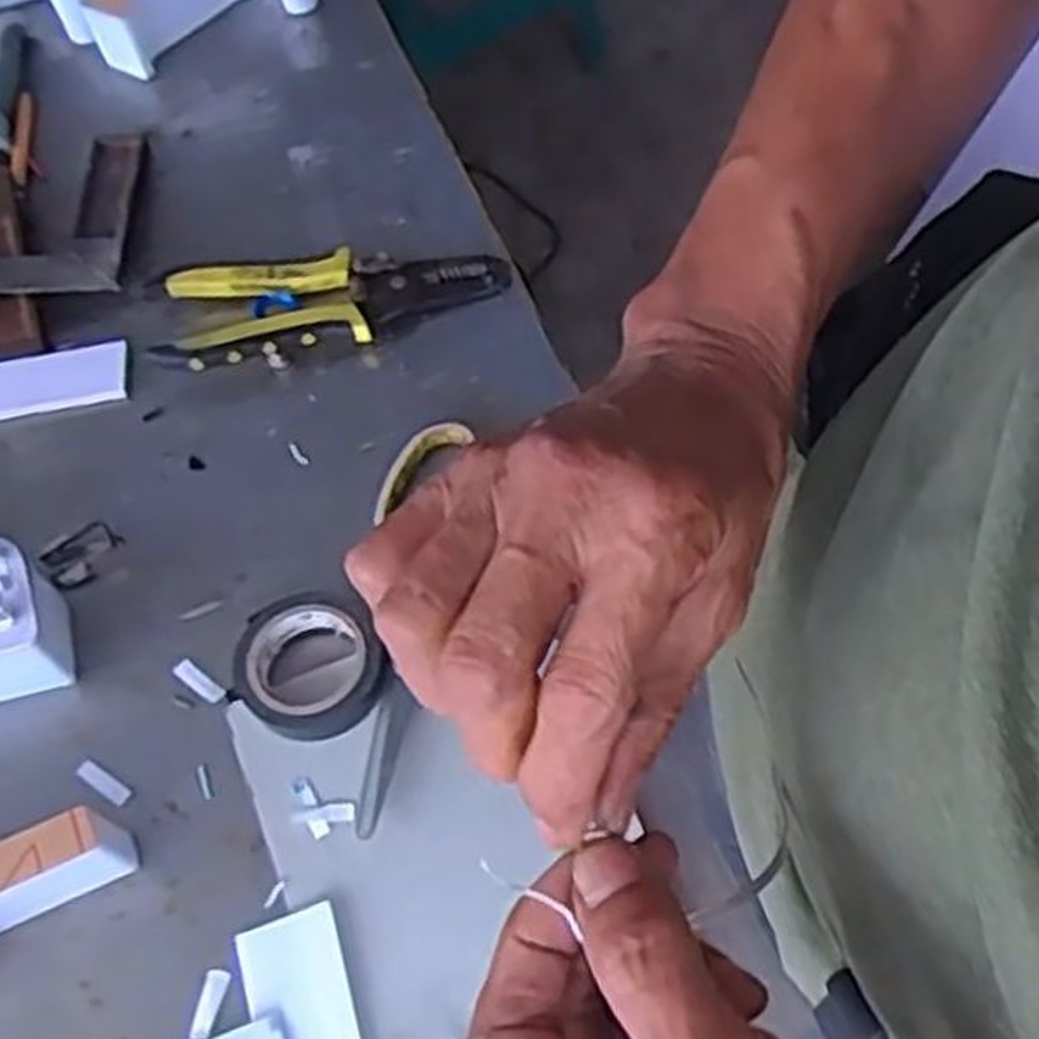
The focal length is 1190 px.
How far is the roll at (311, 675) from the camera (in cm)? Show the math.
Edges: (232, 666), (389, 666)
Actual span ≈ 6.6 cm
Span in the image = 389 - 232 = 157 px
Distance = focal length * actual span / span in the image = 1190 * 6.6 / 157 = 50.0 cm
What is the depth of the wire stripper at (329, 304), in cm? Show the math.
Edges: (176, 338), (498, 295)
Actual span ≈ 16.2 cm
Span in the image = sqrt((498 - 176)^2 + (338 - 295)^2) = 325 px
Distance = focal length * actual span / span in the image = 1190 * 16.2 / 325 = 59.3 cm
